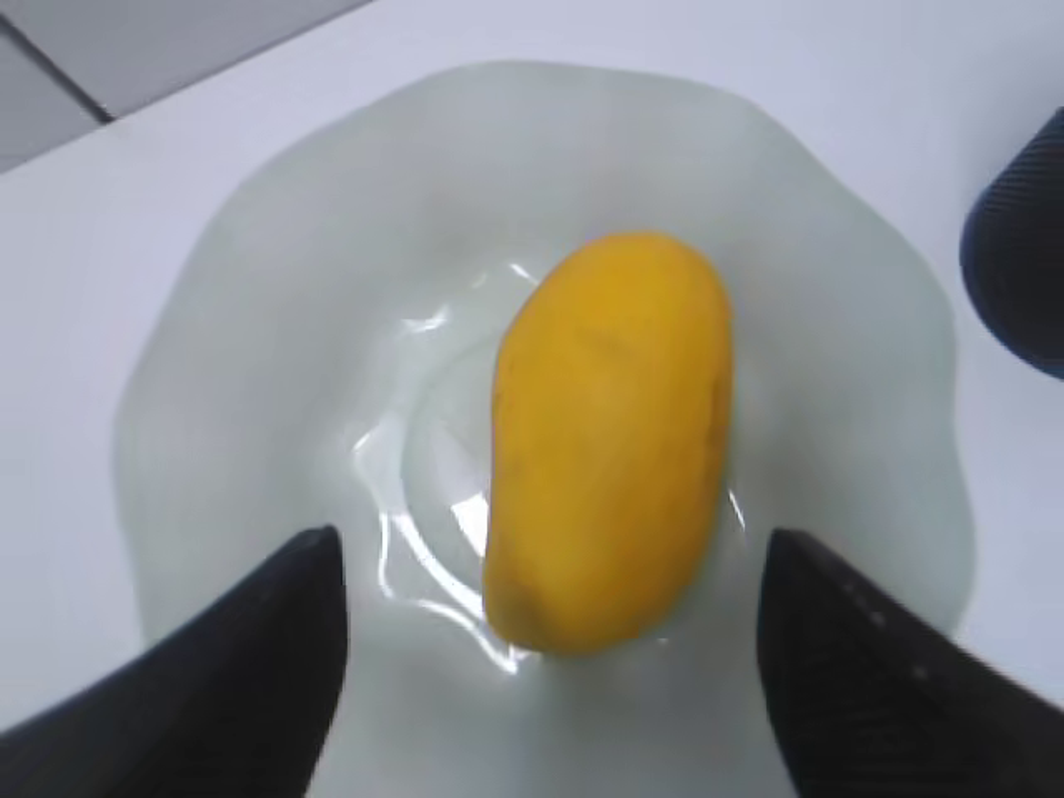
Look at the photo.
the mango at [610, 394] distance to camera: 19.8 cm.
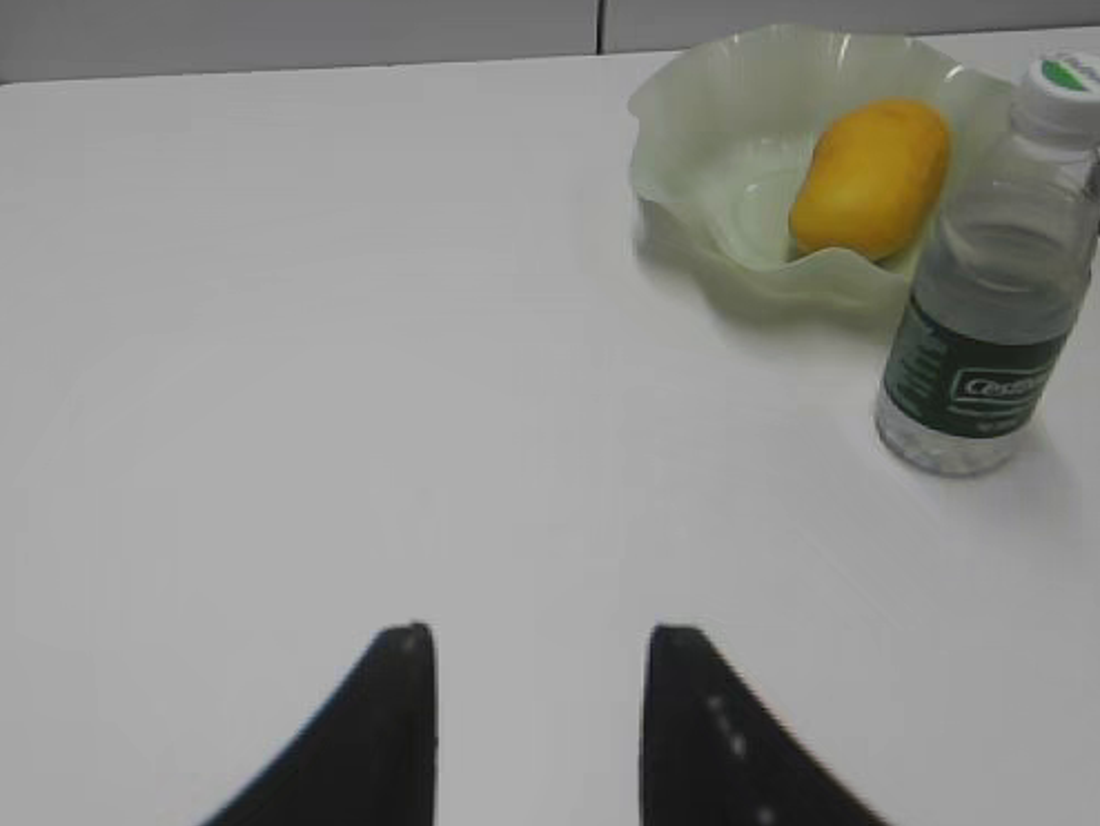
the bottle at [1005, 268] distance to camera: 38.9 cm.
